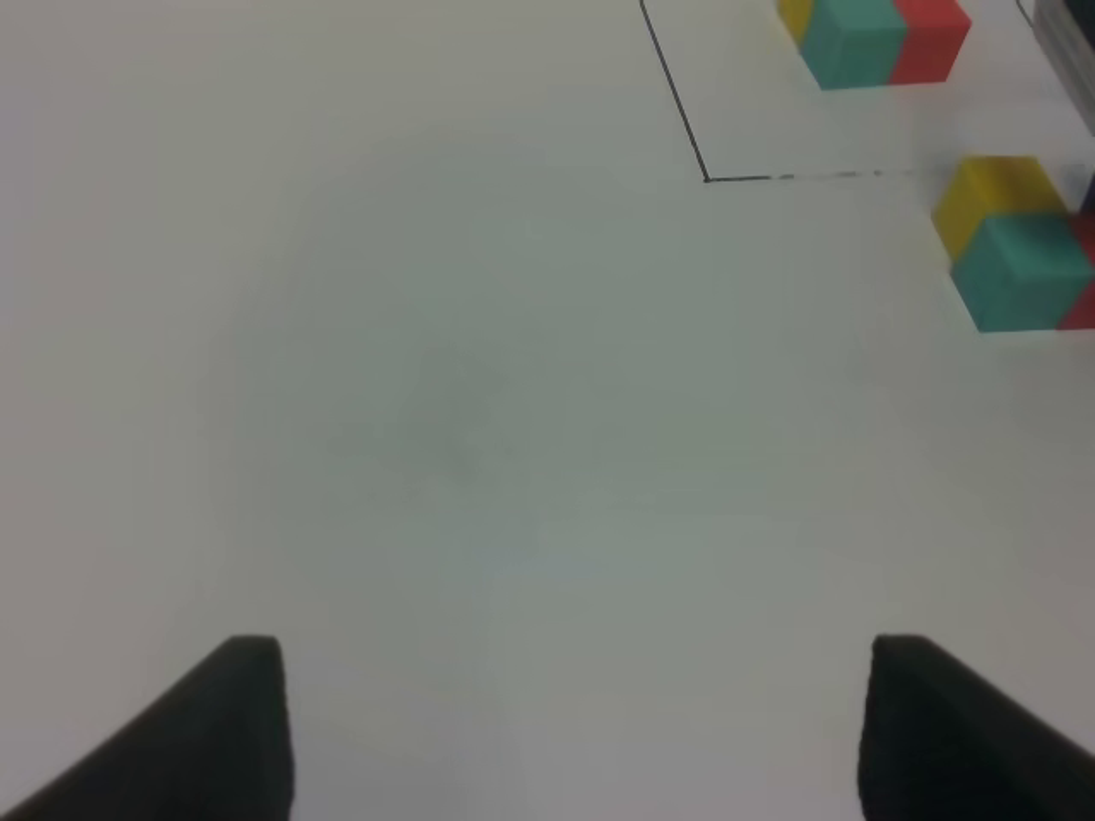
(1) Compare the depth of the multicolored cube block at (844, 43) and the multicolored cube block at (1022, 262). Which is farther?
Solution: the multicolored cube block at (844, 43)
